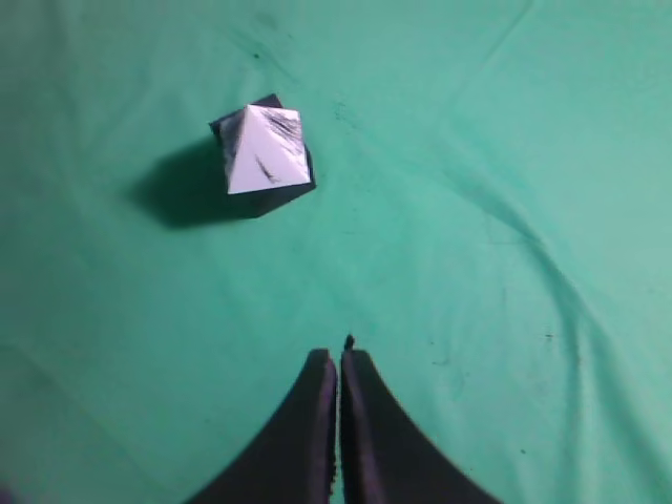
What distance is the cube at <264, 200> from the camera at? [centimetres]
41.6 centimetres
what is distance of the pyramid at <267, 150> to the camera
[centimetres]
36.3 centimetres
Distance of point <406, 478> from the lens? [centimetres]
6.9 centimetres
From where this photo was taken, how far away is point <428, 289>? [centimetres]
42.9 centimetres
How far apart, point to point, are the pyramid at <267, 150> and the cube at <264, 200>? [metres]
0.062 metres
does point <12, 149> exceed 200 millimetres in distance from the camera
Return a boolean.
true
